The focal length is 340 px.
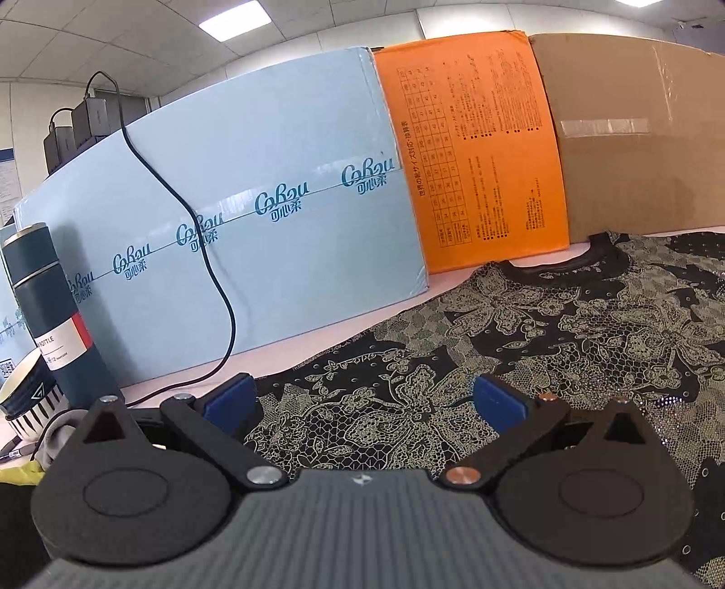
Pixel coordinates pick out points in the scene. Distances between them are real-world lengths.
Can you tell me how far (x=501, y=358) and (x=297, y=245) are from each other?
214mm

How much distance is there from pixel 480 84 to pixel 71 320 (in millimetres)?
515

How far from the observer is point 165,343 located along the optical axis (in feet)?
1.081

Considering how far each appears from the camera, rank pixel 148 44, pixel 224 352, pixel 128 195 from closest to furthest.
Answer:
1. pixel 128 195
2. pixel 224 352
3. pixel 148 44

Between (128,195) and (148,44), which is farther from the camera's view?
(148,44)

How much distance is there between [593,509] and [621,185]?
0.458 metres

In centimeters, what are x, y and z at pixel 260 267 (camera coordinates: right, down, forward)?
(-10.2, -2.7, 32.6)

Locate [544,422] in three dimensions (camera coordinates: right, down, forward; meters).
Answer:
(0.049, 0.034, 0.077)

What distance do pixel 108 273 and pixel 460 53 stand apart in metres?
0.469

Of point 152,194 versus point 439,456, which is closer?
point 439,456

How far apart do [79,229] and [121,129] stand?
0.387 ft

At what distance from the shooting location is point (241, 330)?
0.342 m

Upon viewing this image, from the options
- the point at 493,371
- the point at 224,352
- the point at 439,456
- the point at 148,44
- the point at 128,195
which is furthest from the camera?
the point at 148,44

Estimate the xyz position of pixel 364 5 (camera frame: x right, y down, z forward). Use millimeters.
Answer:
(16, -3166, 2682)

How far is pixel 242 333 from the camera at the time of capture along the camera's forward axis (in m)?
0.344

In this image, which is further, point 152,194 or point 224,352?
point 224,352

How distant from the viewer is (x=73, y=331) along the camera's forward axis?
0.248m

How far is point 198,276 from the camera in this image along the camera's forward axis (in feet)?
1.033

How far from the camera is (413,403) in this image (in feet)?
0.706

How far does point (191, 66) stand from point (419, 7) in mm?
2779

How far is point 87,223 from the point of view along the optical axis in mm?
270

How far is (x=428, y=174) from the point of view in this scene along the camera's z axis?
1.246 ft

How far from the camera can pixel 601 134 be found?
0.315 m
